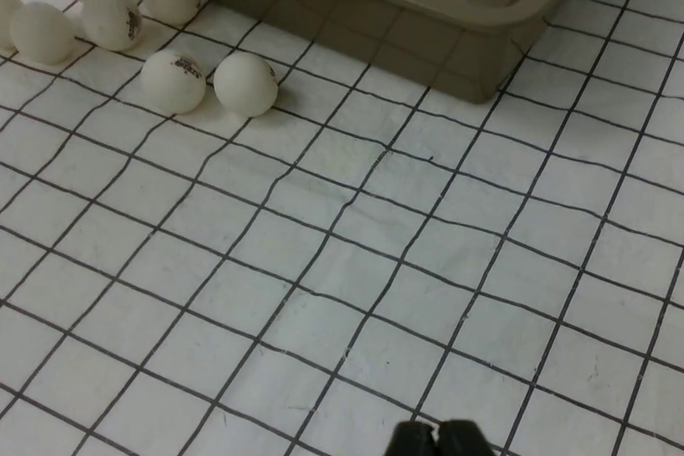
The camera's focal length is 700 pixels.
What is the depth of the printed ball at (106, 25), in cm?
47.8
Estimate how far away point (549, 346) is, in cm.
38.1
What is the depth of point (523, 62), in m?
0.51
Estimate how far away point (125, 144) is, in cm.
47.3
